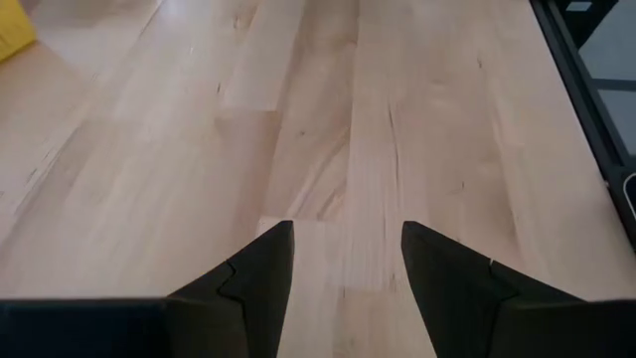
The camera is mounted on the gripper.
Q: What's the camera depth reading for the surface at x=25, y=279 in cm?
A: Along the camera's viewing axis, the surface at x=25, y=279 is 16.4 centimetres out.
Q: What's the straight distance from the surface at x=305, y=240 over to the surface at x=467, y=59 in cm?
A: The distance of the surface at x=305, y=240 from the surface at x=467, y=59 is about 19.0 centimetres.
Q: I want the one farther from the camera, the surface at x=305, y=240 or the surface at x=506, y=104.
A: For the surface at x=305, y=240 versus the surface at x=506, y=104, the deeper object is the surface at x=506, y=104.
